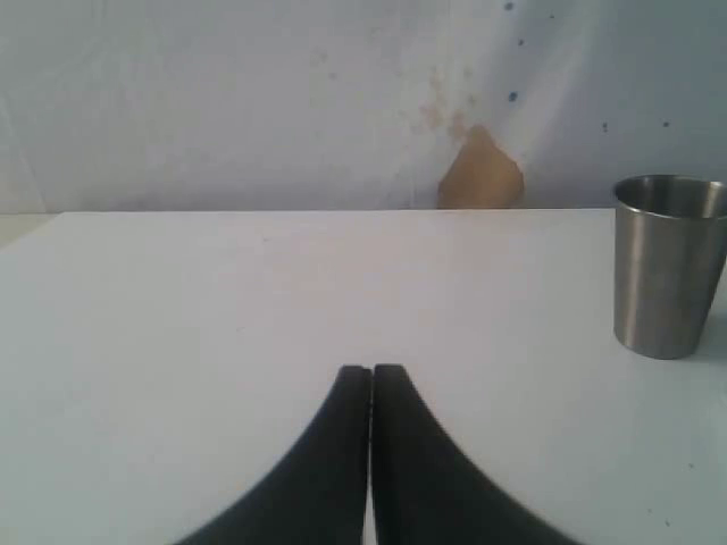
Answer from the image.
I need to know: is the surface at (138,474) nearer the camera than the surface at (531,353) is? Reply YES or NO.
YES
Depth reading at the surface at (568,285)? A rough figure will do. Don't use digits.
fifty-four centimetres
Could you estimate how much farther the surface at (136,219) is from the camera than the surface at (603,288)? A rough figure will do. Don't use digits.
twenty-two centimetres
Depth of the surface at (451,84) from the viewer? A rough figure will do. Don't use digits.
sixty-nine centimetres
Please report the distance between the lens and the surface at (527,334). A rough figure will do. Don't use digits.
forty-seven centimetres
